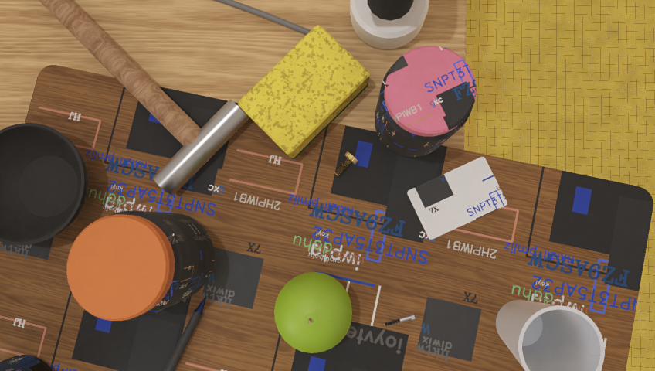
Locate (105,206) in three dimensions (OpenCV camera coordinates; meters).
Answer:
(-0.232, 0.022, 0.460)

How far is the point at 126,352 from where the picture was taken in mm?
447

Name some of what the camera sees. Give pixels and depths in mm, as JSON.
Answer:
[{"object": "cup", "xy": [550, 337], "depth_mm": 409}, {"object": "card", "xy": [456, 198], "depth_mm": 442}, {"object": "bolt", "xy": [346, 163], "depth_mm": 441}, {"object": "hammer", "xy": [154, 100], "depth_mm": 441}]

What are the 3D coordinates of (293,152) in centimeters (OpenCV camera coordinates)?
(-3.3, -3.2, 42.6)

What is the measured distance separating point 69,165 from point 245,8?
248 mm

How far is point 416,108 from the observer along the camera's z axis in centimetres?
34.3

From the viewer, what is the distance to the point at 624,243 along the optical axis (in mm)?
431

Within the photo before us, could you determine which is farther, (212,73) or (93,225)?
(212,73)

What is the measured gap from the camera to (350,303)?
1.315ft

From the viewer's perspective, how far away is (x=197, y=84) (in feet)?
1.532

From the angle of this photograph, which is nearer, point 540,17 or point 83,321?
point 83,321

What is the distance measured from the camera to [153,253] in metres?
0.342

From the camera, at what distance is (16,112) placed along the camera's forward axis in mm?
475

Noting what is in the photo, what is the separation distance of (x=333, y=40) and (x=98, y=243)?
0.274 metres

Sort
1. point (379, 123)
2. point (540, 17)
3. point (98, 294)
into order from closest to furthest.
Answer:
point (98, 294)
point (379, 123)
point (540, 17)

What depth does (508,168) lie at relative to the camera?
1.453 feet

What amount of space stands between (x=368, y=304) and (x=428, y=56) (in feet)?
0.790

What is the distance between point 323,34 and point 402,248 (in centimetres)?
22.5
